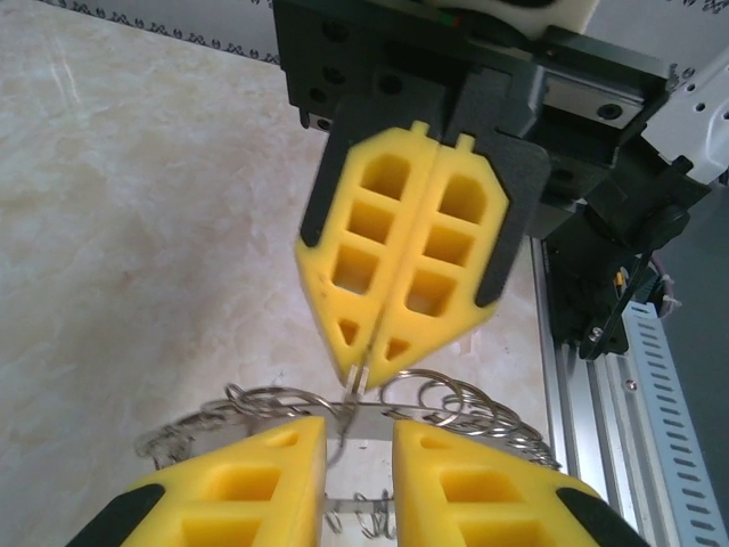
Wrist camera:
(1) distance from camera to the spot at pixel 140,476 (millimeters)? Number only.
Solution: 280
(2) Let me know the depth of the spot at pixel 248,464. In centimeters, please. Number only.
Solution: 7.1
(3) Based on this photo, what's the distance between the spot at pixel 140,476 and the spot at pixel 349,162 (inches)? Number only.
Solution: 10.6
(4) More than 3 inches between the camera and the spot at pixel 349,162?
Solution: yes
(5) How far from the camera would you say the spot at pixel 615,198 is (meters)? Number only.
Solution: 0.363
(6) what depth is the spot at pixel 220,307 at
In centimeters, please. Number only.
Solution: 36.5
